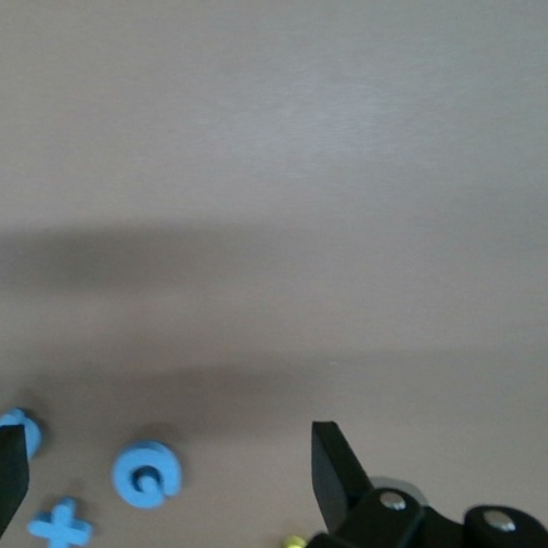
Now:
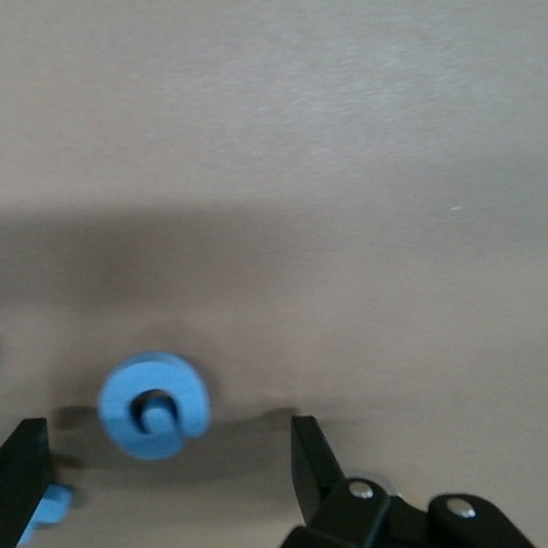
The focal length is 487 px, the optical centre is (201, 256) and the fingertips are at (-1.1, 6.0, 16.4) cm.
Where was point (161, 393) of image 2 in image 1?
[150, 468]
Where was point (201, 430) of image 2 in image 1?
[175, 491]
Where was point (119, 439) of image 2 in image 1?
[124, 494]
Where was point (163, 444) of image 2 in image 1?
[152, 498]
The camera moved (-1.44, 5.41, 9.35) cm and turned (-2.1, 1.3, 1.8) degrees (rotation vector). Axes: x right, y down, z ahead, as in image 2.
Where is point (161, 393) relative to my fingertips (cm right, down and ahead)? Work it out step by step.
Same point in image 1: (150, 468)
Lens distortion: small
Without the rotation = (150, 468) rotated by (2.1, -1.3, -1.8) degrees = (146, 449)
Shift in y = 449 − 393 = 56 px
Pixels from centre = 449 − 256 = 193 px
Depth = (focal length × move down − pixels from centre × move ahead) / shift = (487 × 5.41 − 193 × 9.35) / 56 = (2634.67 − 1804.55) / 56 = 830.12 / 56 = 14.8 cm
Right of the camera = (x − centre x) × depth / focal length = (161 − 201) × 14.8 / 487 = -1.2 cm
Down from the camera = (y − centre y) × depth / focal length = (393 − 256) × 14.8 / 487 = 4.2 cm
From the fingertips = (right, down, depth) − fingertips = (-1.2, 4.2, 14.8) − (-1.1, 6.0, 16.4) = (-0.1, -1.8, -1.6) cm
Would closing now pinch that exact spot? no
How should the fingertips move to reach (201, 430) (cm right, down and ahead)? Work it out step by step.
Same point in image 1: (175, 491)
Lens distortion: small
Without the rotation = (175, 491) rotated by (2.1, -1.3, -1.8) degrees = (171, 471)
Shift in y = 471 − 430 = 41 px
Pixels from centre = 471 − 256 = 215 px
Depth = (focal length × move down − pixels from centre × move ahead) / shift = (487 × 5.41 − 215 × 9.35) / 41 = (2634.67 − 2010.25) / 41 = 624.42 / 41 = 15.2 cm
Right of the camera = (x − centre x) × depth / focal length = (201 − 201) × 15.2 / 487 = 0.0 cm
Down from the camera = (y − centre y) × depth / focal length = (430 − 256) × 15.2 / 487 = 5.4 cm
From the fingertips = (right, down, depth) − fingertips = (0.0, 5.4, 15.2) − (-1.1, 6.0, 16.4) = (1.1, -0.6, -1.2) cm
Would closing now pinch that exact spot? yes
